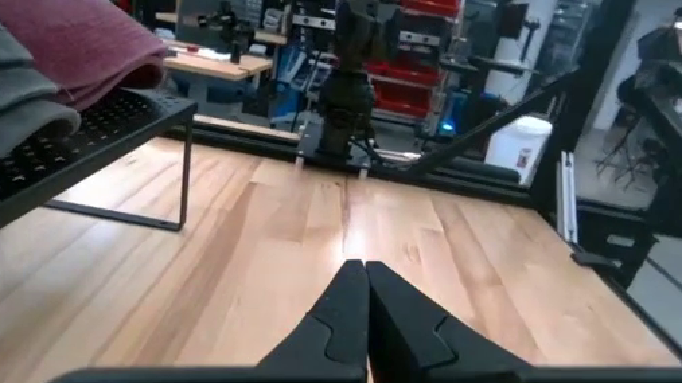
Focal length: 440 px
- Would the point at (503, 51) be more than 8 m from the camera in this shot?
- no
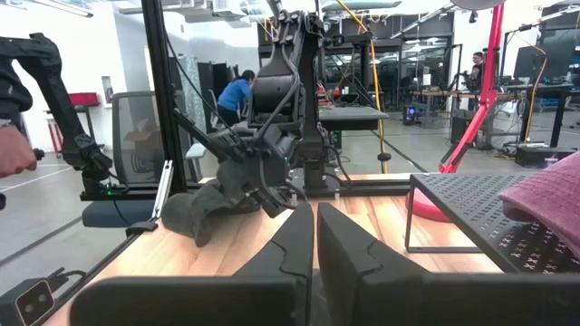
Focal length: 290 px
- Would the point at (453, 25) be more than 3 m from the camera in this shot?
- yes
